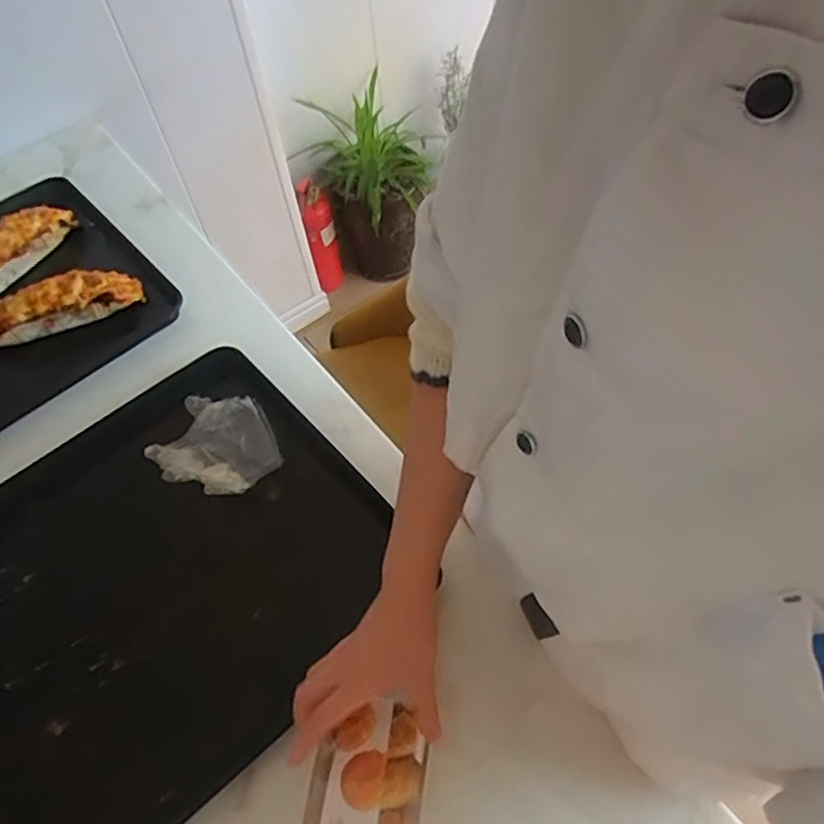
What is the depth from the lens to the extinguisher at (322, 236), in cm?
175.3
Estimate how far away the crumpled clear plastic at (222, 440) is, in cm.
69.4
